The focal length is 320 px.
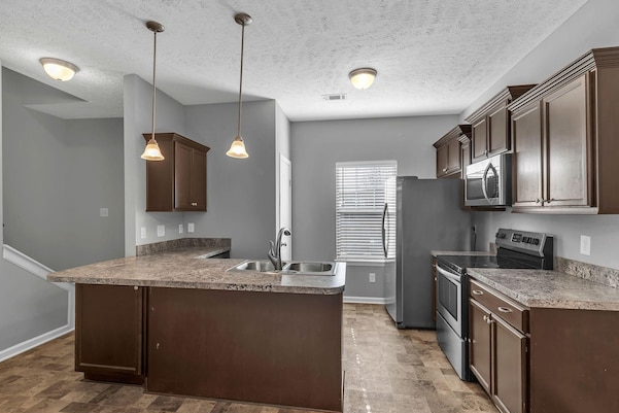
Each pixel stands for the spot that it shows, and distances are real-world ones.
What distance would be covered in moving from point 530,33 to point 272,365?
10.2 feet

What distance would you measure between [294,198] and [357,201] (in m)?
0.97

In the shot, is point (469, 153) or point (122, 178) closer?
point (469, 153)

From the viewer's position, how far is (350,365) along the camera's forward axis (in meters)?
2.80

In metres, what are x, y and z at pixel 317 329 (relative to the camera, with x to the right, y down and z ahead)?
(0.05, 0.80, 2.09)

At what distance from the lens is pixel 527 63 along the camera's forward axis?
2.86 metres

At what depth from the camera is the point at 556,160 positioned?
1.97 metres

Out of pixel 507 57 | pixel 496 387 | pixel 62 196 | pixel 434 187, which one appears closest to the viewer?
pixel 496 387

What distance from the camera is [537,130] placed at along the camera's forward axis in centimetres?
216

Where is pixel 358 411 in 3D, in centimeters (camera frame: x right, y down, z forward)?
(33, 137, 213)

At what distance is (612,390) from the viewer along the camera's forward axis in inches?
63.5

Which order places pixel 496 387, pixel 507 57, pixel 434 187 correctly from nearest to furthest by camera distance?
1. pixel 496 387
2. pixel 507 57
3. pixel 434 187

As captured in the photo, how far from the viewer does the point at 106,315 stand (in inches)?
93.0

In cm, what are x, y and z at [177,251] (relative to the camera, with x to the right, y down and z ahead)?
(-148, 51, 361)

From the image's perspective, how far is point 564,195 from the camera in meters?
1.90

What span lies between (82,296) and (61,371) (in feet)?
2.77

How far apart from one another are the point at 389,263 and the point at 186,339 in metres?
2.66

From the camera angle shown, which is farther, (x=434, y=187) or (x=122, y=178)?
(x=122, y=178)

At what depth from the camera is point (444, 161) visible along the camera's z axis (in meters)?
4.25

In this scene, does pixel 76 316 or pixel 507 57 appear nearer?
pixel 76 316

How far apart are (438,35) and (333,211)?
2779 mm

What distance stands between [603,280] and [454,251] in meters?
1.65

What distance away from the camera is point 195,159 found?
380cm
